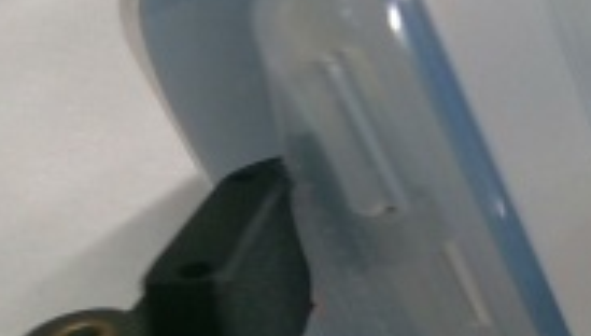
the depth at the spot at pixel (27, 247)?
Roughly 16 cm.

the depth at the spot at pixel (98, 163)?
Roughly 17 cm.

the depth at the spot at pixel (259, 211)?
Roughly 9 cm.

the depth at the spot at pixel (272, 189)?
Roughly 10 cm.

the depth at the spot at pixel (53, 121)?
Roughly 18 cm.

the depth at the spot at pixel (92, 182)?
Roughly 17 cm.

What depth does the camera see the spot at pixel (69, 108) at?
Roughly 18 cm.

